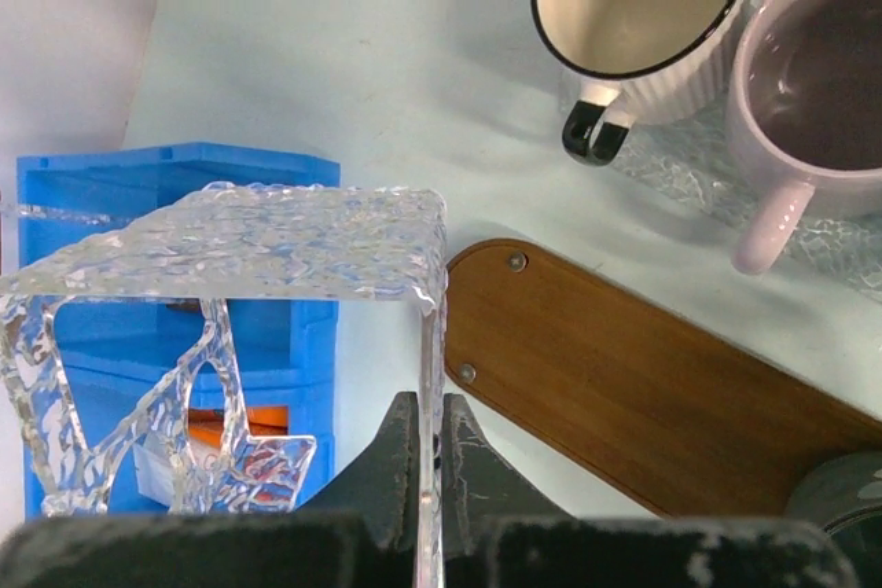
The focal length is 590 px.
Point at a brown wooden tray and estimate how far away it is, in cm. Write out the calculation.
Pixel: (676, 415)
Edges: (625, 492), (707, 333)
Apparent size = sqrt((707 - 625)**2 + (492 - 333)**2) = 179 px
Real size ~ 9.9 cm
Depth = focal length * real size / apparent size = 590 * 9.9 / 179 = 32.6 cm
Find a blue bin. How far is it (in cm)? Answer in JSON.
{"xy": [275, 360], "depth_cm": 41.9}
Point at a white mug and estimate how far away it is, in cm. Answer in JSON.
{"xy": [647, 48], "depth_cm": 30.5}
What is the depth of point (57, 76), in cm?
50.5
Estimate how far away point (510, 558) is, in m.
0.033
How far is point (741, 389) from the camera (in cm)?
30.3
